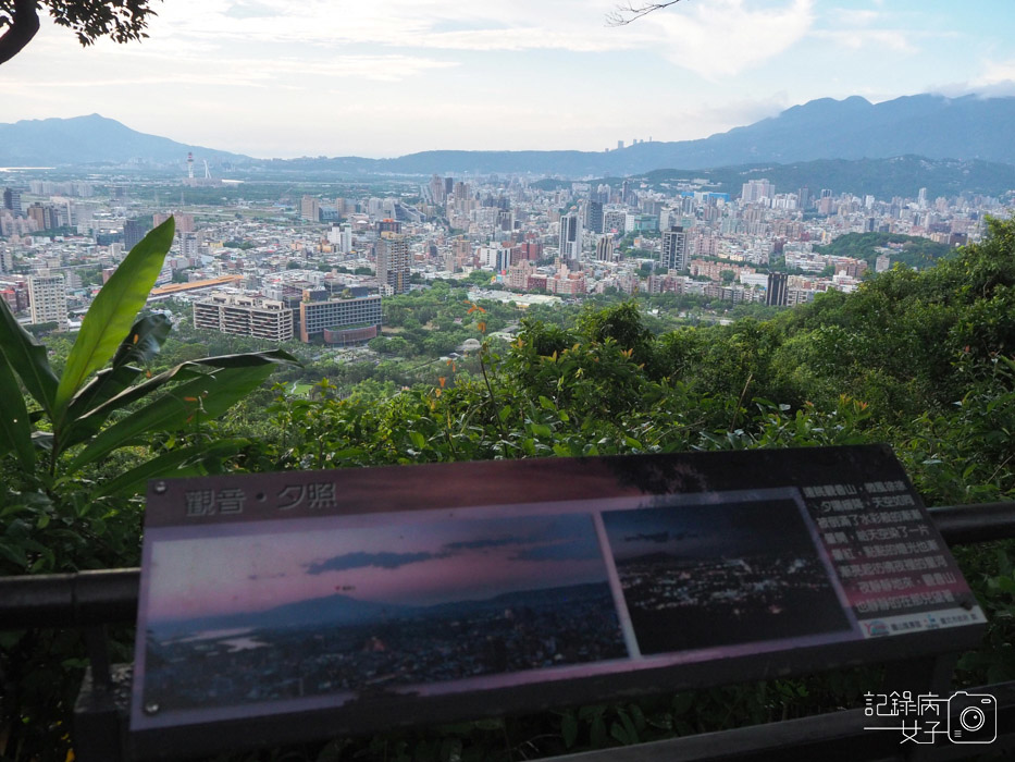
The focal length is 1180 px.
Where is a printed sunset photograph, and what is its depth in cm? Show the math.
Pixel: (371, 609)
Edge pixels: (146, 631), (609, 589)
Span in pixels = √((609 − 146)² + (631 − 589)²) = 465 px
Real span ≈ 54.8 cm
Depth = focal length × real span / span in pixels = 1180 × 54.8 / 465 = 139.1 cm
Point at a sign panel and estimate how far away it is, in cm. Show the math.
Pixel: (529, 584)
Edge pixels: (144, 610), (947, 551)
Span in pixels = √((947 − 144)² + (610 − 551)²) = 805 px
Real span ≈ 99.1 cm
Depth = focal length × real span / span in pixels = 1180 × 99.1 / 805 = 145.3 cm
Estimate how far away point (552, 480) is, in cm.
153.7
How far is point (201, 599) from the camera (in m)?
1.348
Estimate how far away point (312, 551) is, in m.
1.405
